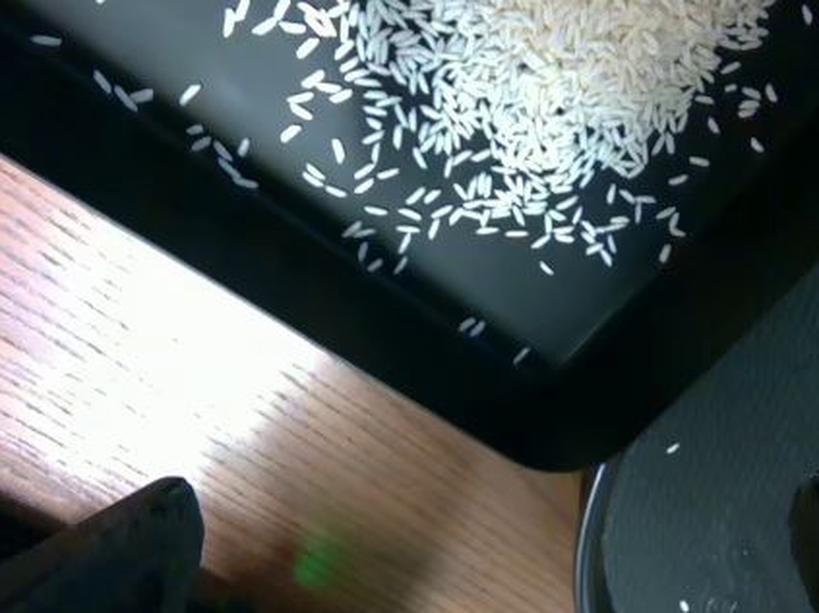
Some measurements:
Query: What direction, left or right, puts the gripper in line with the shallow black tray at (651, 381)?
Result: right
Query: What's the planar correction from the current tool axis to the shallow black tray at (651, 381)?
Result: right: 4.8cm, down: 4.1cm
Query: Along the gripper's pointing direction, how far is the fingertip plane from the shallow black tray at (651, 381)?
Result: 9.2cm
